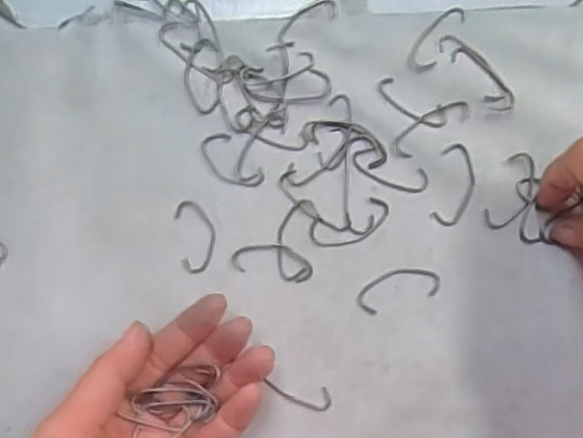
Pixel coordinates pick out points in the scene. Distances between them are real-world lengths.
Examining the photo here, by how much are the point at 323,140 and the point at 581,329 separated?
5.81 inches

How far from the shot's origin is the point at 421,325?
0.298m

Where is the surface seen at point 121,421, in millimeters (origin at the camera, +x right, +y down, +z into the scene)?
(-72, 86, 271)

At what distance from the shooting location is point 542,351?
0.966 feet

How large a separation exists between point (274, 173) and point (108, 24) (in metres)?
0.113

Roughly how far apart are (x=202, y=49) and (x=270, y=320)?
5.41 inches

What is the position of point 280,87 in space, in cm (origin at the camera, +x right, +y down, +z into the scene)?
(-0.5, -6.4, 31.2)

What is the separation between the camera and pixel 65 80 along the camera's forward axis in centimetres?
32.2

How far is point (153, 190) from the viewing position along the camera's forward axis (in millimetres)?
313

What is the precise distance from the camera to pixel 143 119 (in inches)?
12.47

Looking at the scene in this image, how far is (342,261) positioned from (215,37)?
128 millimetres

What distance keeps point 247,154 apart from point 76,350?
0.124 meters

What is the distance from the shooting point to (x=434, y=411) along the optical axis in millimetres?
293

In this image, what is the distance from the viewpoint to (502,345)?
0.296 meters

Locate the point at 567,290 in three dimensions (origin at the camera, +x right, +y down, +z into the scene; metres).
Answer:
(0.127, 0.033, 0.296)

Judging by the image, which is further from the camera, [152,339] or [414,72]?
[414,72]

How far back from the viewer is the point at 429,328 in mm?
298

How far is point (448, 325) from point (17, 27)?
10.25 inches

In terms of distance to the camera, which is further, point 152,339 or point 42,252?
point 42,252

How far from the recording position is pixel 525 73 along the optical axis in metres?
0.306
